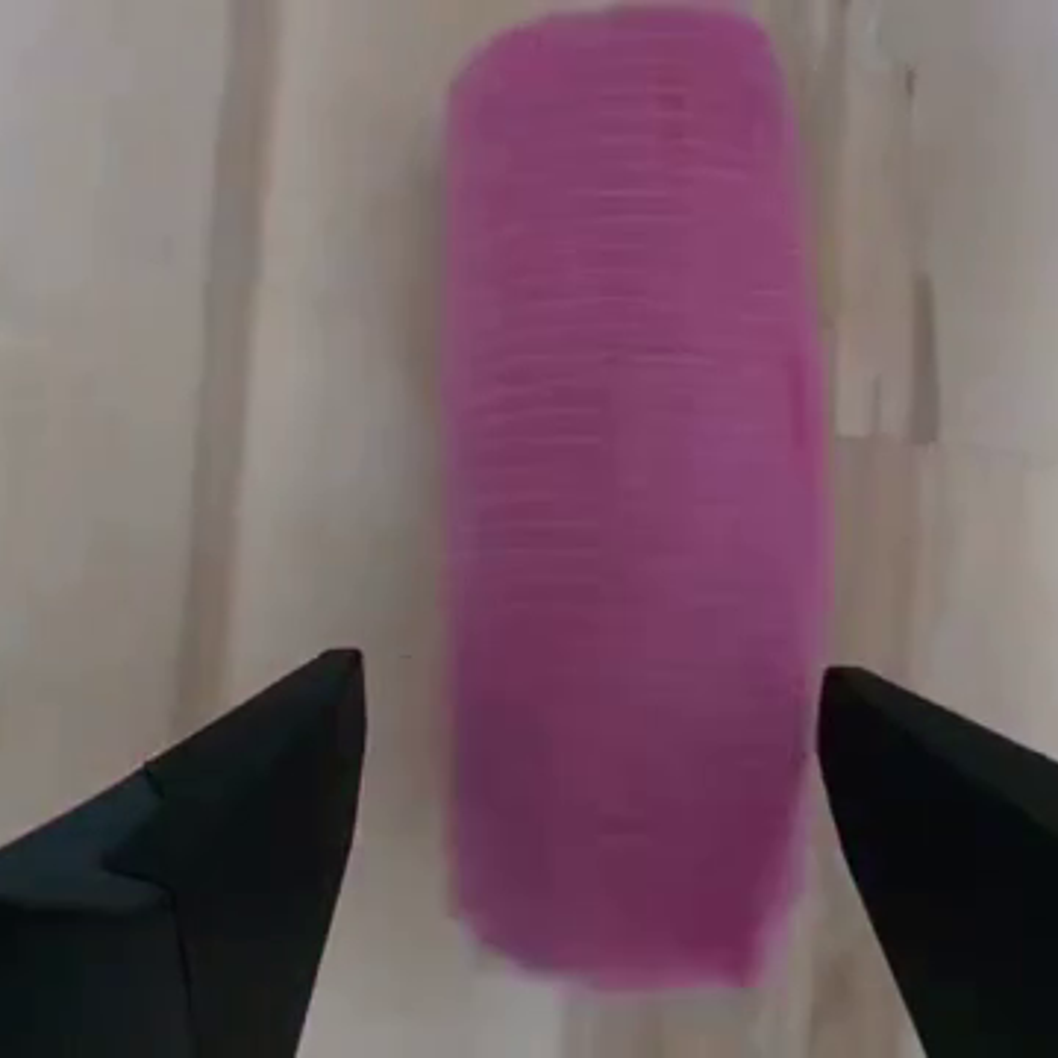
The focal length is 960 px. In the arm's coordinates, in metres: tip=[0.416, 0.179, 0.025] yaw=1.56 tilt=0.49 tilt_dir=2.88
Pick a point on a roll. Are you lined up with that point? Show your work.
Roll: at (630, 474)
Going straight down, the gripper lands at: (603, 695)
Error right in the image ≈ 0.002 m
Error up in the image ≈ 0.025 m
Image right, in the arm's axes = (cos(yaw), sin(yaw)) = (cos(1.56), sin(1.56)) = (0.011, 1.000)
Image up, in the arm's axes = (-sin(yaw), cos(yaw)) = (-1.000, 0.011)
Move = error right × image right + error up × image up = 0.002 × (0.011, 1.000) + 0.025 × (-1.000, 0.011) = (-0.025, 0.002) m
Goal = tip + move = (0.416, 0.179) + (-0.025, 0.002) = (0.391, 0.181) m
Distance to move = √((-0.025)² + 0.002²) = 0.025 m
Lined up (within 0.02 m)? 0.025 ≥ 0.02, so no
